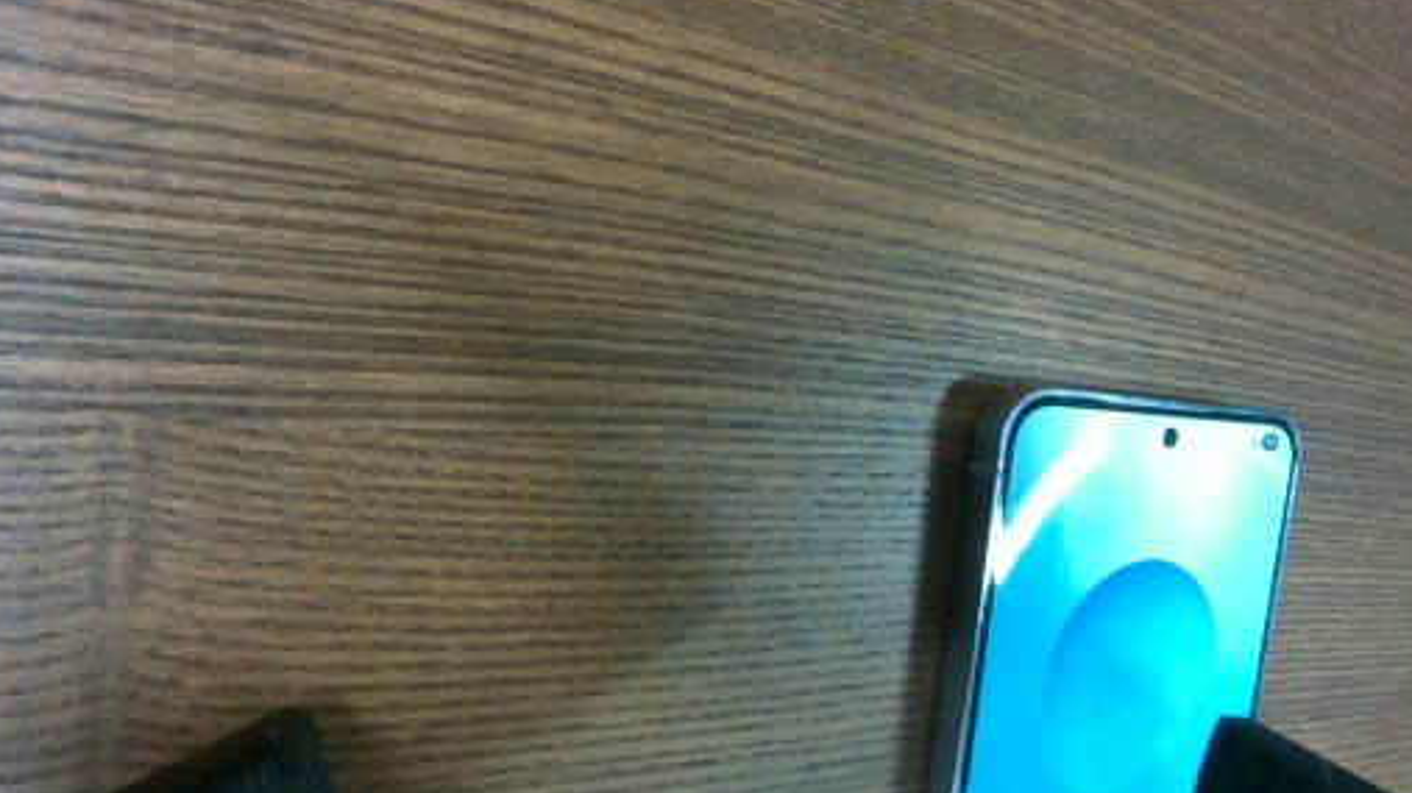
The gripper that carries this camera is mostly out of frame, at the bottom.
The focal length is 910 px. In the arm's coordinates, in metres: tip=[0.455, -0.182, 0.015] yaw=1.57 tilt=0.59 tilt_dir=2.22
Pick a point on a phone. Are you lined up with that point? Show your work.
Phone: pixel (1129, 493)
Going straight down, the gripper lands at: (670, 675)
Offset right in the picture ≈ 0.076 m
Offset up in the picture ≈ 0.020 m
Picture right, in the arm's axes = (cos(yaw), sin(yaw)) = (cos(1.57), sin(1.57)) = (0.001, 1.000)
Picture up, in the arm's axes = (-sin(yaw), cos(yaw)) = (-1.000, 0.001)
Move = offset right * picture right + offset up * picture up = 0.076 * (0.001, 1.000) + 0.020 * (-1.000, 0.001) = (-0.020, 0.076) m
Goal = tip + move = (0.455, -0.182) + (-0.020, 0.076) = (0.435, -0.106) m
Distance to move = sqrt((-0.020)^2 + 0.076^2) = 0.079 m
Lined up (within 0.02 m)? 0.079 >= 0.02, so no
